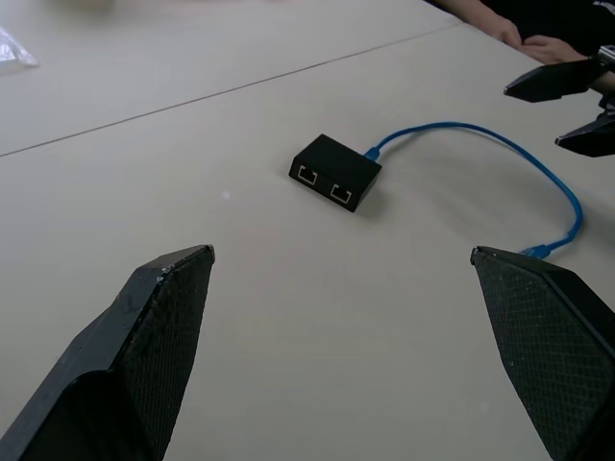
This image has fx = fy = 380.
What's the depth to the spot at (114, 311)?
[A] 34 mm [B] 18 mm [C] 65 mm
[C] 65 mm
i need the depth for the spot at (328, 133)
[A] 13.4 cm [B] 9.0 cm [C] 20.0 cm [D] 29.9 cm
[D] 29.9 cm
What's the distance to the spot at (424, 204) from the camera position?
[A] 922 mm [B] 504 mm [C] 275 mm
[C] 275 mm
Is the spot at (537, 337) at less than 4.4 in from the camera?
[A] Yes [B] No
[A] Yes
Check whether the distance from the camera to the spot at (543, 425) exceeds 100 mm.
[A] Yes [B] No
[B] No
